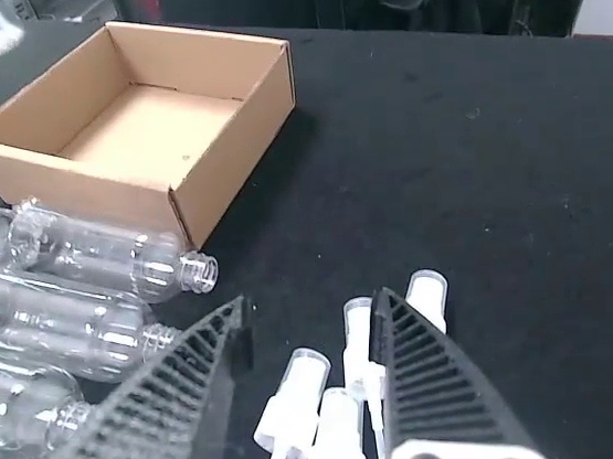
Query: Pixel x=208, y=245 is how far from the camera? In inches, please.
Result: Approx. 11.2 inches
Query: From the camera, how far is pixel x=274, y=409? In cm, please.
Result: Approx. 20.1 centimetres
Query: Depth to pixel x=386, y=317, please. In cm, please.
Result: Approx. 11.6 centimetres
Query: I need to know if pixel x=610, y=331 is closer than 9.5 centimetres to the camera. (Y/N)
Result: N
